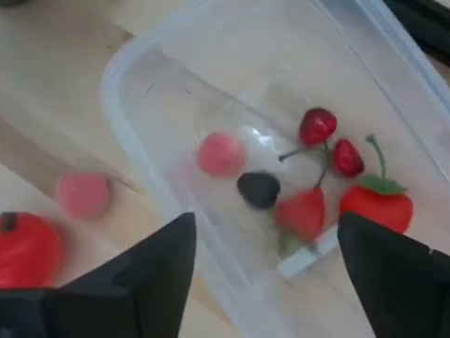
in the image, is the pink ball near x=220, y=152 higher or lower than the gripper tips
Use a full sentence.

The pink ball near x=220, y=152 is higher in the image.

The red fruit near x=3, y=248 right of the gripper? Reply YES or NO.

NO

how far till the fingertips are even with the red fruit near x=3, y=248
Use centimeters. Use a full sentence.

Looking down the gripper's axis, the fingertips are behind the red fruit near x=3, y=248 by 4.7 cm.

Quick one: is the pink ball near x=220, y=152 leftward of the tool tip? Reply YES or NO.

YES

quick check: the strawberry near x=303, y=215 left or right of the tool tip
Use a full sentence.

With the gripper as reference, the strawberry near x=303, y=215 sits to the right.

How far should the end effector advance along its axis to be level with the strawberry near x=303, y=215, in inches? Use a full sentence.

Counting only the direction the gripper points, the strawberry near x=303, y=215 is ahead of the jaw tips by 3.1 in.

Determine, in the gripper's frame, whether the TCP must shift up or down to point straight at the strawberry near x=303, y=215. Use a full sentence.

For pointing at the strawberry near x=303, y=215, the required vertical shift in the gripper's frame is down.

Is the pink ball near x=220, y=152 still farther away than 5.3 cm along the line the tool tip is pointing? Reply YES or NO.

YES

